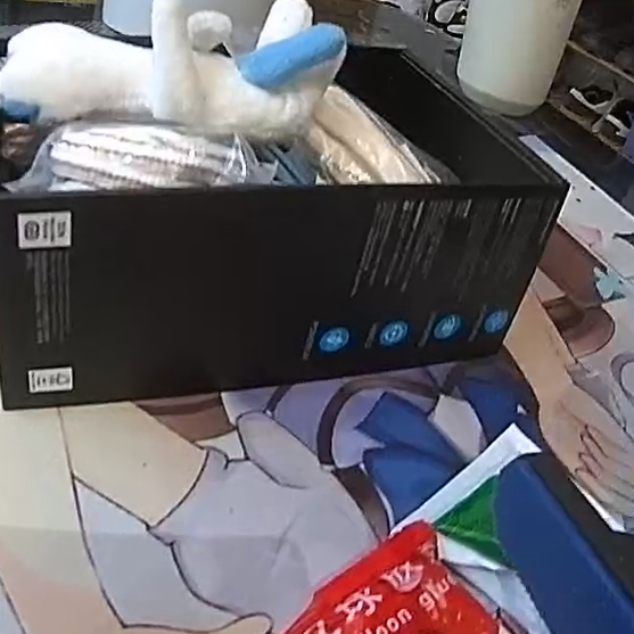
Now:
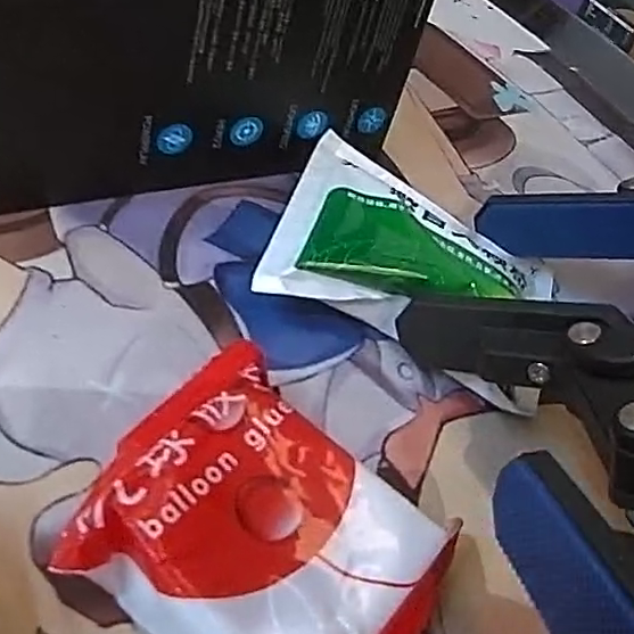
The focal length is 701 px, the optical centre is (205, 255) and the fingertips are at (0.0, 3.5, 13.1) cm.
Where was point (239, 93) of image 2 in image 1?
[391, 303]
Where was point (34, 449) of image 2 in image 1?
[216, 604]
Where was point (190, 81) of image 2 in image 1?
[354, 294]
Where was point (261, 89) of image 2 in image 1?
[410, 299]
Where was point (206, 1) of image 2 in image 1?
[375, 230]
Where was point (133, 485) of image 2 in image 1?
[332, 626]
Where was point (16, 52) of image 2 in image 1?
[214, 268]
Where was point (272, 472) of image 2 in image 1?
[436, 627]
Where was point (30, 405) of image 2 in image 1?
[212, 568]
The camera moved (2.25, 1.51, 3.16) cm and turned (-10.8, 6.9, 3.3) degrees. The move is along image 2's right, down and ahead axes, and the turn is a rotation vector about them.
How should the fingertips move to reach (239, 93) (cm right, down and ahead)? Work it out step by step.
Same point in image 1: (391, 303)
Lens distortion: small
Corrected for the turn = (391, 303) rotated by (10.8, -6.9, -3.3) degrees = (302, 163)
Parallax in y = 163 - 93 = 70 px
Pixels from centre = 163 - 255 = -92 px
Depth = (focal length · move down - pixels from centre · move ahead) / parallax = (701 · 1.51 - (-92) · 3.16) / 70 = (1058.51 - (-290.72)) / 70 = 1349.23 / 70 = 19.3 cm
Right of the camera = (x - centre x) · depth / focal length = (239 - 205) · 19.3 / 701 = 0.9 cm
Down from the camera = (y - centre y) · depth / focal length = (93 - 255) · 19.3 / 701 = -4.5 cm
From the fingertips = (right, down, depth) - fingertips = (0.9, -4.5, 19.3) - (0.0, 3.5, 13.1) = (0.9, -8.0, 6.2) cm
Between the fingers? no
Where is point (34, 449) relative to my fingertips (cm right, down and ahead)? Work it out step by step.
Same point in image 1: (216, 604)
Lens distortion: too large to triangulate
Estimated depth ≈ 13.8 cm
Right of the camera ≈ -3.5 cm
Down from the camera ≈ 4.0 cm
From the fingertips = (right, down, depth) - fingertips = (-3.5, 4.0, 13.8) - (0.0, 3.5, 13.1) = (-3.5, 0.5, 0.7) cm
Between the fingers? maybe
